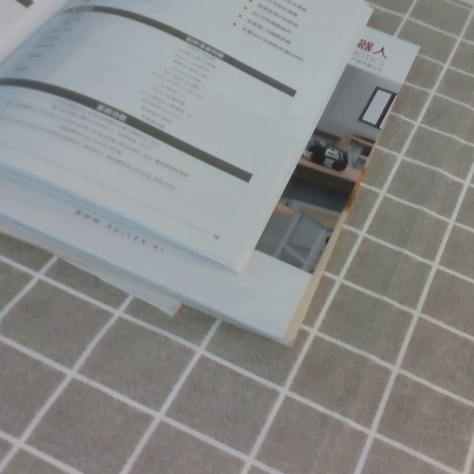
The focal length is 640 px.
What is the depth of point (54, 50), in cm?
41.3
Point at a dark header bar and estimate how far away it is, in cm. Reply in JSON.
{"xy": [55, 91], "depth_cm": 38.8}
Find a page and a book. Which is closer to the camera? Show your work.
Page: at (160, 108), depth ≈ 39.8 cm
Book: at (262, 291), depth ≈ 35.2 cm
Comparison: 35.2 < 39.8
Closer: book
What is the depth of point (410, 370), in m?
0.35
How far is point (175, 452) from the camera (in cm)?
30.4
